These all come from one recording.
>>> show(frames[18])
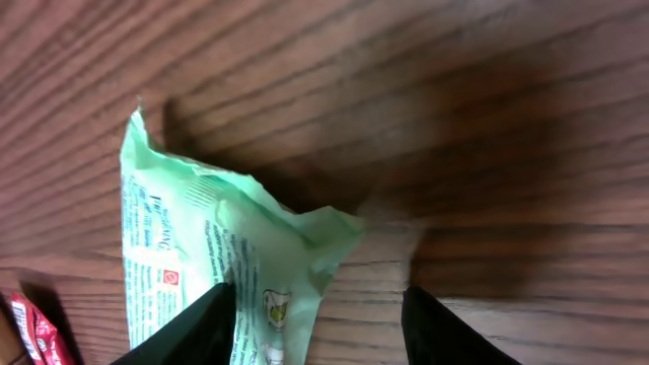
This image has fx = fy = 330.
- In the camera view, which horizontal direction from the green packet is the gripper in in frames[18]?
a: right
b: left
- a
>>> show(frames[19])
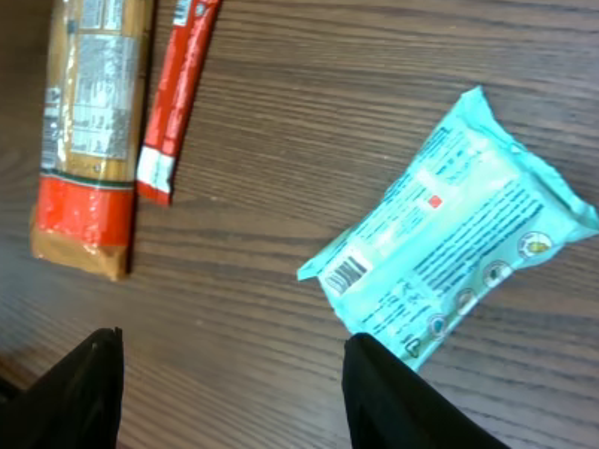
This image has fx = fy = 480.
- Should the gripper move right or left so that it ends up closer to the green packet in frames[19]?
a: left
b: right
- b
